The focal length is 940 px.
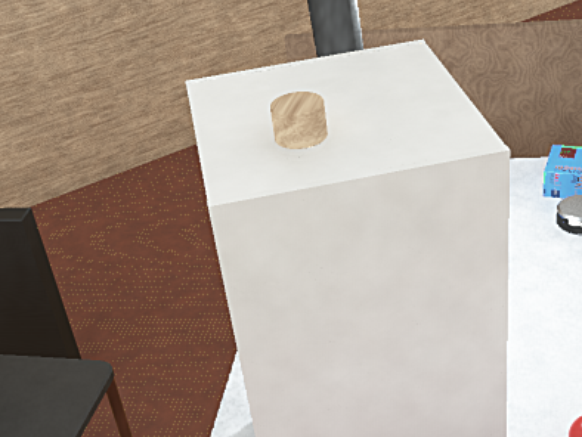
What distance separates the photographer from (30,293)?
2629 millimetres

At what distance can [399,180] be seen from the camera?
2.738 feet

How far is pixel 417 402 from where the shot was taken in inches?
38.37

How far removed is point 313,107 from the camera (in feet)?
2.88

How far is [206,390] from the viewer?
2743 mm

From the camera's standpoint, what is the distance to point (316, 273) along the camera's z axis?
2.857ft

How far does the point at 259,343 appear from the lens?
90.1cm

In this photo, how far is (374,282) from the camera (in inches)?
34.91

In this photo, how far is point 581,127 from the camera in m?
1.92
